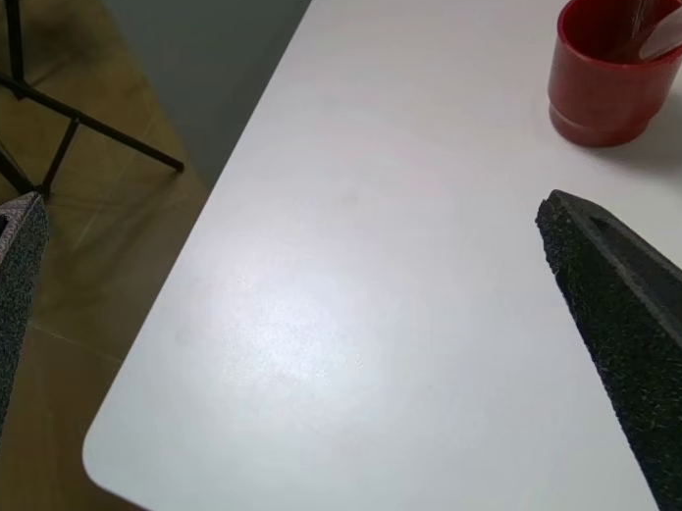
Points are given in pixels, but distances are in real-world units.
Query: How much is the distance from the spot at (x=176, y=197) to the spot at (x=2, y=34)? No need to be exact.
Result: 1117 mm
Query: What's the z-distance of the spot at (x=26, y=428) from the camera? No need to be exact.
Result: 1279 mm
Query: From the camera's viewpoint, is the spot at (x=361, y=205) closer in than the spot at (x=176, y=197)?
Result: yes
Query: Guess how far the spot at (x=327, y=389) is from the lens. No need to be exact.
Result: 439 mm
